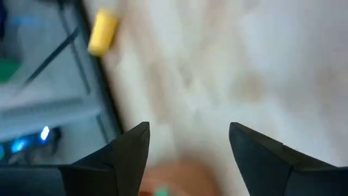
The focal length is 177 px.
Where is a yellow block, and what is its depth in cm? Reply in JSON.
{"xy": [102, 32], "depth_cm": 26.8}
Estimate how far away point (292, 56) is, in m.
0.170
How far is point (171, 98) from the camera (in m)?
0.253
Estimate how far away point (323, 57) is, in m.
0.158
